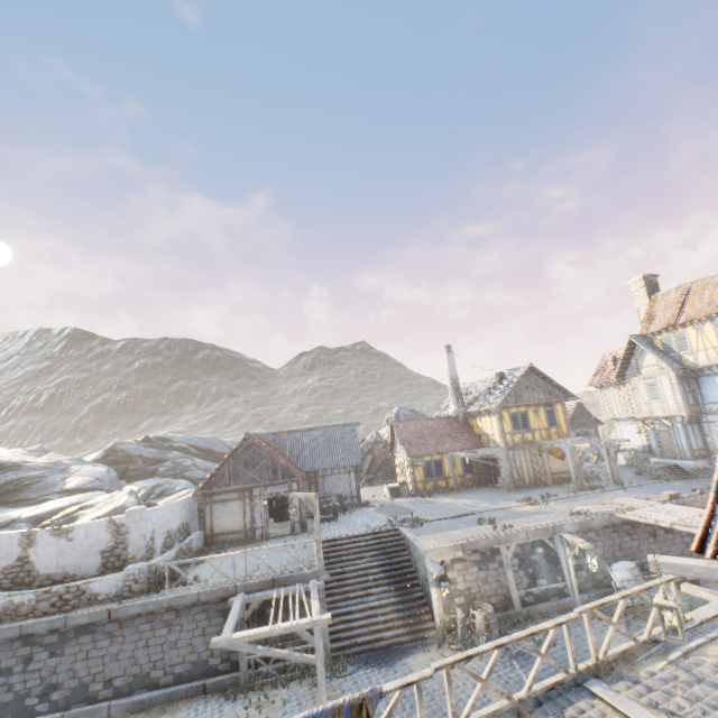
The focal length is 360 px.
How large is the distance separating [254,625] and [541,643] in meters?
11.1

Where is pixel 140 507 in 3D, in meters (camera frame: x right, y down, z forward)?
(-9.45, 6.44, 15.55)

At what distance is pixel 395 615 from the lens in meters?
15.6

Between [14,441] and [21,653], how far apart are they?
9260 centimetres

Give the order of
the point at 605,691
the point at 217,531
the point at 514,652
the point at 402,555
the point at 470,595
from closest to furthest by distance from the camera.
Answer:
the point at 605,691
the point at 514,652
the point at 470,595
the point at 402,555
the point at 217,531

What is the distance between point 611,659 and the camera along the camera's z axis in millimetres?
7582

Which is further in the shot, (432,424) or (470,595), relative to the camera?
(432,424)

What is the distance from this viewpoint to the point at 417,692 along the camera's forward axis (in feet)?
20.3

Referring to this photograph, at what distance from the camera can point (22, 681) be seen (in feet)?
41.3

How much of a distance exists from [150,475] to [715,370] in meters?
44.4

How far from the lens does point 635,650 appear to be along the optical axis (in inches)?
313

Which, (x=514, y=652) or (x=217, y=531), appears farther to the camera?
(x=217, y=531)

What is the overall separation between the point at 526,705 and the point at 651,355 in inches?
1025

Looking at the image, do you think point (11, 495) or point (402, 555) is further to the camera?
point (11, 495)

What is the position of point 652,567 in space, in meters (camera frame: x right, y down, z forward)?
(4.67, 3.31, 5.71)

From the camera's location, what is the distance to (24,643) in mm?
12961

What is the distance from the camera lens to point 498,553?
16359 mm

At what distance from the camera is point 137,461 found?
33906mm

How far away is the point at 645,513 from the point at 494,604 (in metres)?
8.16

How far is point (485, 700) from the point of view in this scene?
37.0 ft

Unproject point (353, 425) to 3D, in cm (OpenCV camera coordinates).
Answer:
(-41, 543, 2922)

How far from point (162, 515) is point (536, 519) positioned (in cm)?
1836

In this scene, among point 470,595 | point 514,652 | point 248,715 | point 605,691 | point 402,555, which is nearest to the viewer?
point 605,691
